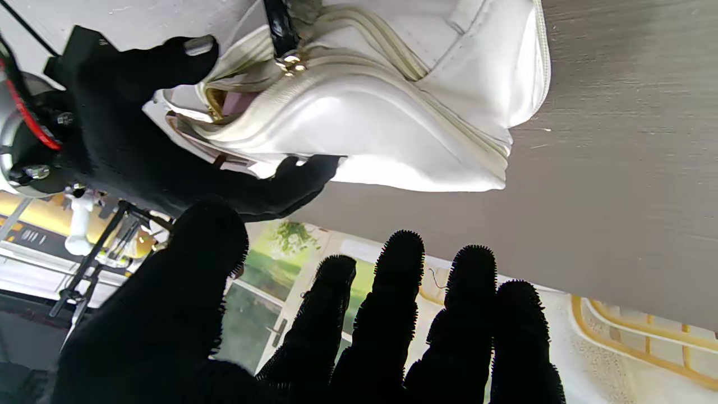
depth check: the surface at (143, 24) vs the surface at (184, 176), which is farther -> The surface at (143, 24).
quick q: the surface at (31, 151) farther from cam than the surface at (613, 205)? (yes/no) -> No.
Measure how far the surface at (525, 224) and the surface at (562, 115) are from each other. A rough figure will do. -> Around 18 cm.
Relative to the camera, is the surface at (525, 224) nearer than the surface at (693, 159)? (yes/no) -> No.
